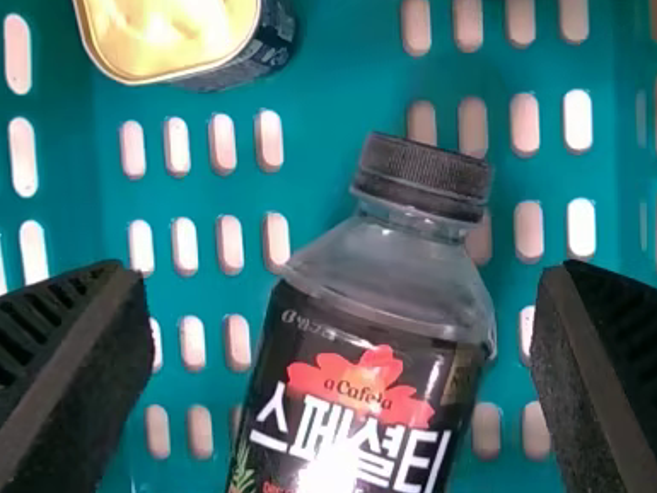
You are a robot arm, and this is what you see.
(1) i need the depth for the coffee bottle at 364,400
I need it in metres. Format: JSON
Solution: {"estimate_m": 0.176}
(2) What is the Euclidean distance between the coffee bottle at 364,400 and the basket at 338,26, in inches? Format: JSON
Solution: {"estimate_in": 5.2}
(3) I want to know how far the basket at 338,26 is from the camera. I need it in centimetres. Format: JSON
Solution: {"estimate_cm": 23.4}
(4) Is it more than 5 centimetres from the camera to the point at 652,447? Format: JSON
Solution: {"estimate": true}
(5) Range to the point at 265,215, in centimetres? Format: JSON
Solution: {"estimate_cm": 25.0}
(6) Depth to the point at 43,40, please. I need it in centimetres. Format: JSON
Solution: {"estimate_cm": 23.4}
